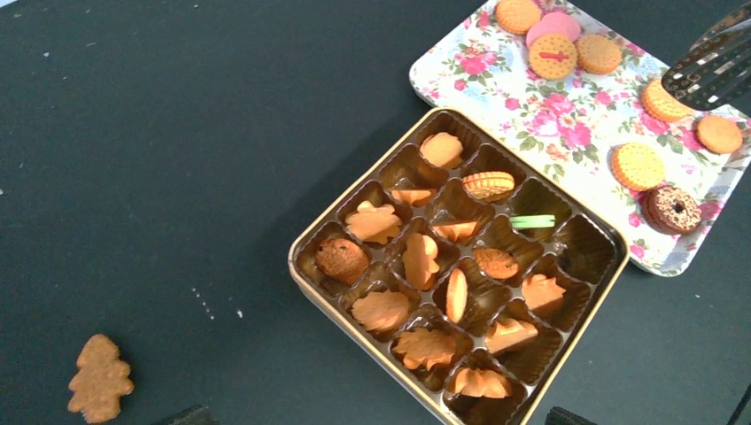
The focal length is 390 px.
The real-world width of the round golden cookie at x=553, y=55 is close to 49 mm.
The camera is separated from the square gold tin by 301 mm.
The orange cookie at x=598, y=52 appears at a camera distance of 394 mm.
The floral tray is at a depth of 370 mm.
